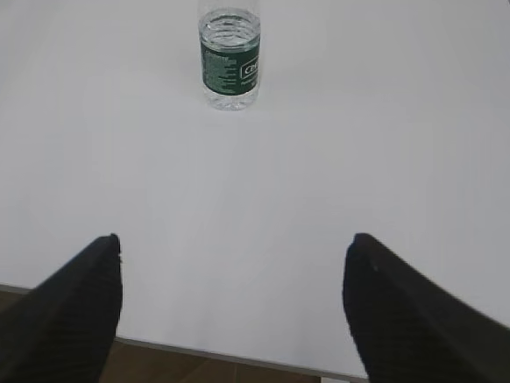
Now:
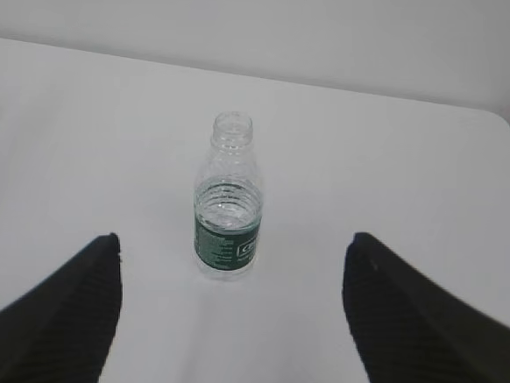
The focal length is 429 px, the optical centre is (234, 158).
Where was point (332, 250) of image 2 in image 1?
[327, 83]
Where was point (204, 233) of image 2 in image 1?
[210, 56]
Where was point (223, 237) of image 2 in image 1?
[227, 57]
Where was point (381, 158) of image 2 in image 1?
[374, 8]
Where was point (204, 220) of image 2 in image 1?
[209, 41]
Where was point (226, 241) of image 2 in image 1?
[230, 61]
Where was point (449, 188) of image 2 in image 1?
[438, 29]
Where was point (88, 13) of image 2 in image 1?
out of view
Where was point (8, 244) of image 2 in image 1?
[37, 92]
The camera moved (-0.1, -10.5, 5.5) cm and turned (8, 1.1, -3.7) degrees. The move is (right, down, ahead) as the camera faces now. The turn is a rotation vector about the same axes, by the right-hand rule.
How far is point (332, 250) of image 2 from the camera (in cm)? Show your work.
Match in image 1: (327, 83)
Lens distortion: small
With the camera's turn undone = (327, 83) rotated by (-8, -1.1, 3.7) degrees = (320, 150)
Parallax in y = 150 − 250 = -100 px
Pixels from centre = 150 − 158 = -8 px
Depth = (focal length × move down − pixels from centre × move ahead) / parallax = (429 × (-10.5) − (-8) × 5.5) / (-100) = (-4504.5 − (-44)) / (-100) = -4460.5 / (-100) = 44.6 cm
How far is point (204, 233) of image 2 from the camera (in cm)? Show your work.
Match in image 1: (210, 56)
Lens distortion: small
With the camera's turn undone = (210, 56) rotated by (-8, -1.1, 3.7) degrees = (207, 116)
Parallax in y = 116 − 233 = -117 px
Pixels from centre = 116 − 158 = -42 px
Depth = (focal length × move down − pixels from centre × move ahead) / parallax = (429 × (-10.5) − (-42) × 5.5) / (-117) = (-4504.5 − (-231)) / (-117) = -4273.5 / (-117) = 36.5 cm
